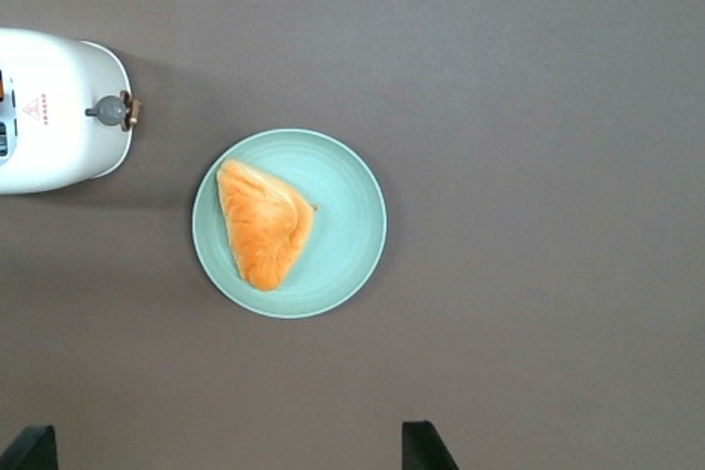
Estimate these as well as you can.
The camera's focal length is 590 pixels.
how much do we shift the wrist sideways to center the fingers on the button at pixel (106, 111)
Tell me briefly.
Close to 0.123 metres left.
Identify whether the end effector should move up or down in the wrist image to point at the button at pixel (106, 111). Tell me briefly.
It's up.
How far forward along the tool axis does the button at pixel (106, 111) sit relative to the gripper's fingertips? Tell me briefly.
Roughly 0.324 metres ahead of the tips.
